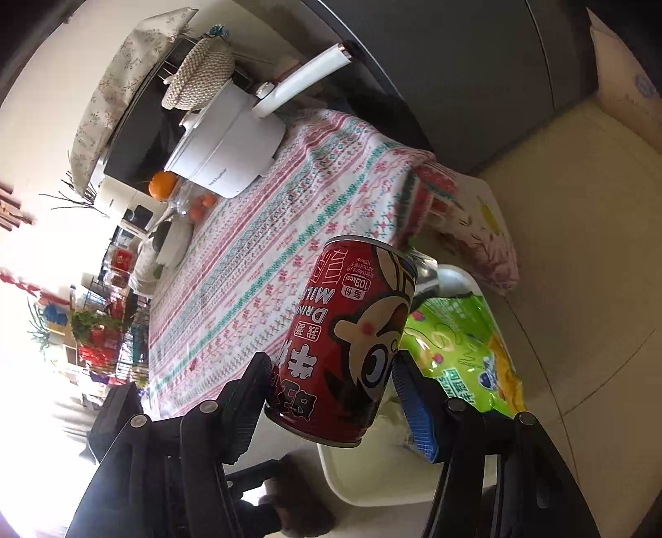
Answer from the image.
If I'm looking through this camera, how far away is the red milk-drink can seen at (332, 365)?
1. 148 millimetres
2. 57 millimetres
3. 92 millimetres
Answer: 3
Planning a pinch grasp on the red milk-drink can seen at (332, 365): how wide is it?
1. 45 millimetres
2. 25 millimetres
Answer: 1
